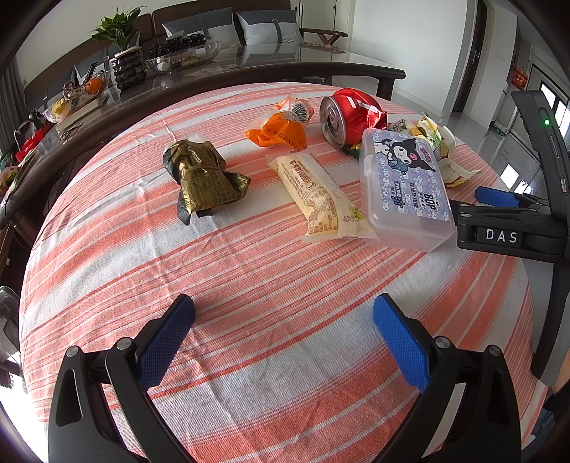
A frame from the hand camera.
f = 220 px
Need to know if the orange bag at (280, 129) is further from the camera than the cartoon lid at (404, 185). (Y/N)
Y

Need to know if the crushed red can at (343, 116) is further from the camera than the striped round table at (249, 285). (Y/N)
Y

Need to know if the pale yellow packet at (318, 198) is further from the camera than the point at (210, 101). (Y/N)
N

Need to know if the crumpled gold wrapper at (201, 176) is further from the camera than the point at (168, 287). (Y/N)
Y

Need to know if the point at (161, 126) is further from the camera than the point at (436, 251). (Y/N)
Y

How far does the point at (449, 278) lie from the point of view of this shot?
12.0 centimetres

